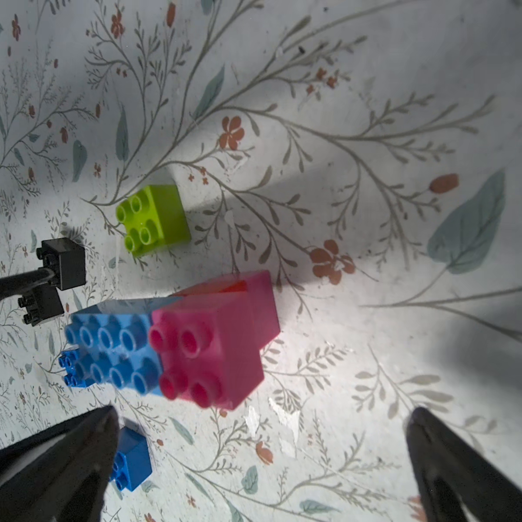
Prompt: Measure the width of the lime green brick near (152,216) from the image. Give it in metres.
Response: 0.035 m.

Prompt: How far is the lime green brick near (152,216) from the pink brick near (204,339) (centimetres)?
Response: 9.0 cm.

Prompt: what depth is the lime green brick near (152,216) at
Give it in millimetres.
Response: 158 mm.

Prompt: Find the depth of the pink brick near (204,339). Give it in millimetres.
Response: 92 mm.

